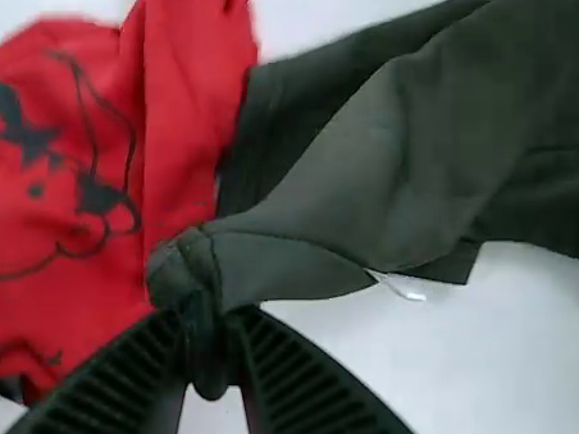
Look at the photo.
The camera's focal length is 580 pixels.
(1) Give me the direct distance from the surface at (164, 178) to the surface at (327, 311).
Solution: I get 10.2 cm.
(2) Give me the range from the camera to the surface at (254, 345).
Solution: Its depth is about 11.3 cm.
(3) What depth does the camera see the surface at (164, 178) at?
Solution: 25.9 cm from the camera.
(4) Next, the distance between the surface at (295, 403) and the surface at (327, 324).
Solution: It comes to 19.3 cm.
